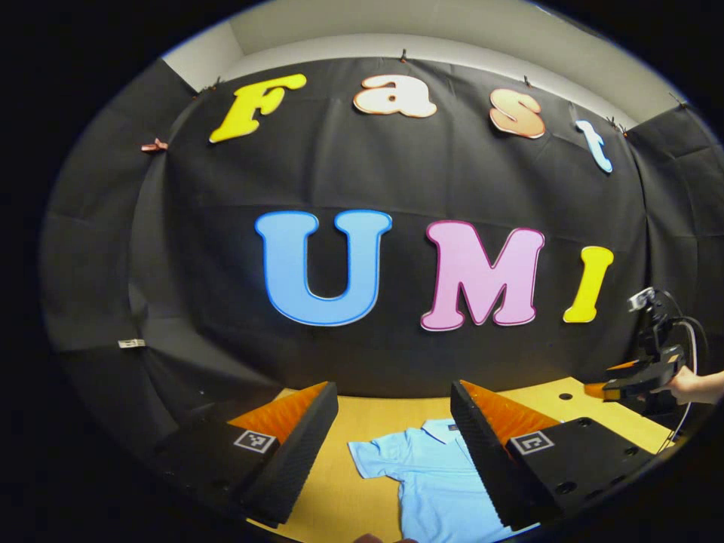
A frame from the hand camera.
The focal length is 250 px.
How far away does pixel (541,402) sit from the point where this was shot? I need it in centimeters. 52.5 cm
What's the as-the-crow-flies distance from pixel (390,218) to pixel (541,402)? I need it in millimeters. 816 mm
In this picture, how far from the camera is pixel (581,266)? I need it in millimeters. 539 mm
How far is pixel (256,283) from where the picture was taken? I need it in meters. 0.596 m
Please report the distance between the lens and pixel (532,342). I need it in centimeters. 59.0 cm
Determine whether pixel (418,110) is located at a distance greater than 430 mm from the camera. Yes
